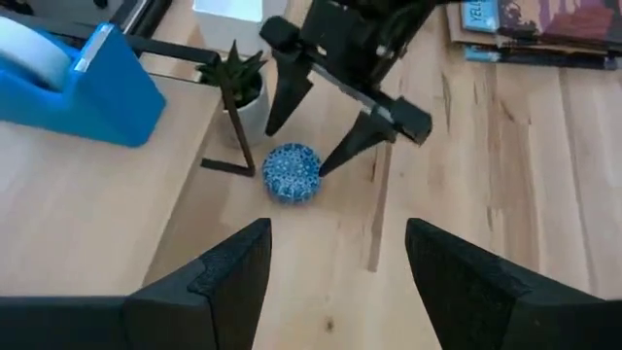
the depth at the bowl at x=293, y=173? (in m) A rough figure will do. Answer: Approx. 0.32 m
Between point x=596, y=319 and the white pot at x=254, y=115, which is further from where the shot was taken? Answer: The white pot at x=254, y=115
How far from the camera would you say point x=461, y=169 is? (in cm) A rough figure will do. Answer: Approx. 38 cm
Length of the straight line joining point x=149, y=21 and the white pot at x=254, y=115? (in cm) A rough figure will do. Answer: Approx. 26 cm
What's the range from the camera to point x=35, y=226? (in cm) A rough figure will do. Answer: Approx. 19 cm
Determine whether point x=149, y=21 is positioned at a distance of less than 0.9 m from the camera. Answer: Yes
